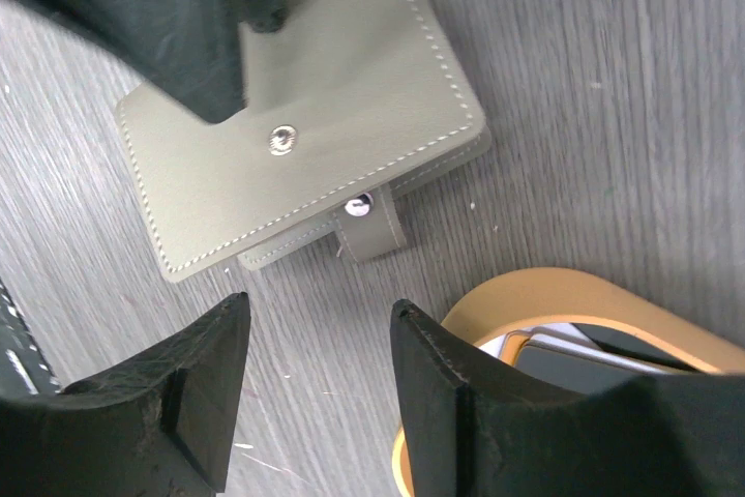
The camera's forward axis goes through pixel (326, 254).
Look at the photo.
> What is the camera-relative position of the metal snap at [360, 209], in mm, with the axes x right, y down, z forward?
(11, -15, 147)
